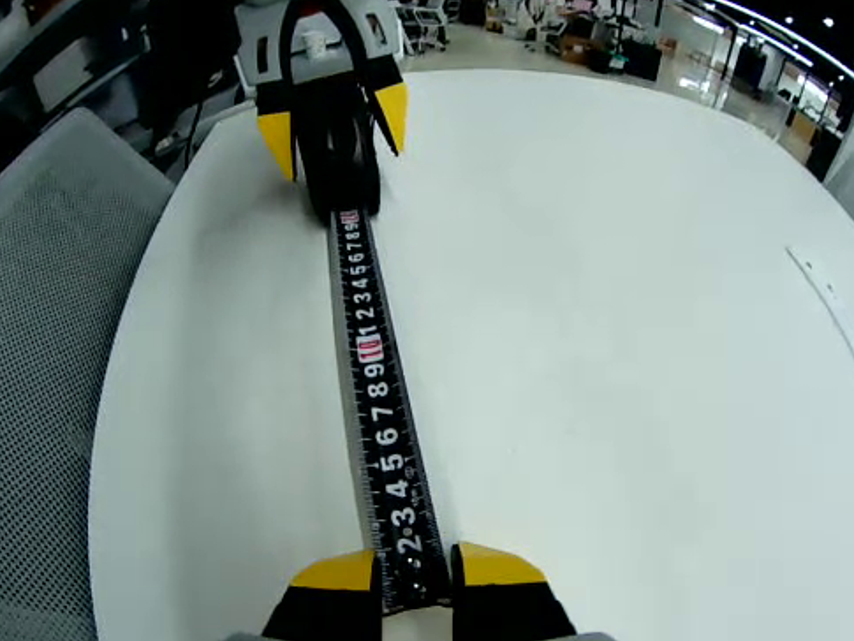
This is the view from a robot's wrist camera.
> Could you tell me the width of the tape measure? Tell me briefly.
Side to side, the width of the tape measure is about 23 mm.
